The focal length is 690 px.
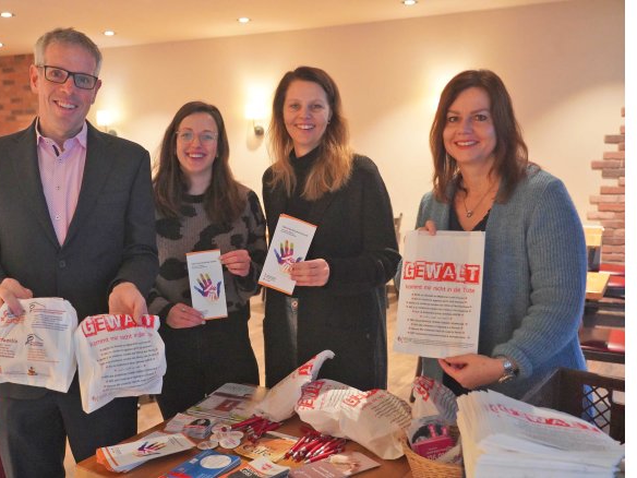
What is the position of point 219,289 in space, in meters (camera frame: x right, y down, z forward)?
(-0.30, 0.15, 2.06)

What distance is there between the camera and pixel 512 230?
5.49 feet

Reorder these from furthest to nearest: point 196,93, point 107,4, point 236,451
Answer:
point 196,93 > point 107,4 > point 236,451

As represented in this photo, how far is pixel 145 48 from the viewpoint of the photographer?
9.39m

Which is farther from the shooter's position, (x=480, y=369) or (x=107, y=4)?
(x=107, y=4)

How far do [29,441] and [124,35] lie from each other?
785 cm

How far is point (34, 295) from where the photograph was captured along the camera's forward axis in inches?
68.1

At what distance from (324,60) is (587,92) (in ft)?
9.77

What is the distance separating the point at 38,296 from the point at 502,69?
6.59 metres

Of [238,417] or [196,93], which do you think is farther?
[196,93]

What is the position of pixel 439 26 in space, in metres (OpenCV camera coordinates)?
(1.32, -2.34, 7.72)

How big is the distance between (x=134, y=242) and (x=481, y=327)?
0.92 metres

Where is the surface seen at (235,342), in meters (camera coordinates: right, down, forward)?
(-0.27, 0.34, 2.23)

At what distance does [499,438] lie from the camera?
102 cm

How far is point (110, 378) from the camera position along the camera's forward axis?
1.58 metres

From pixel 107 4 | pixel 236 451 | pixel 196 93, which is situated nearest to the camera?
pixel 236 451

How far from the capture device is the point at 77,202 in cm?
173

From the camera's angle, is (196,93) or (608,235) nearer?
(608,235)

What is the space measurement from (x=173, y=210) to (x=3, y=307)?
2.42 ft

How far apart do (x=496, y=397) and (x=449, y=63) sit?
6.96 meters

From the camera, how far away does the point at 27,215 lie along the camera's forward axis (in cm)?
171

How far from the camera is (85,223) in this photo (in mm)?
1741

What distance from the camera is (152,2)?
22.5 ft
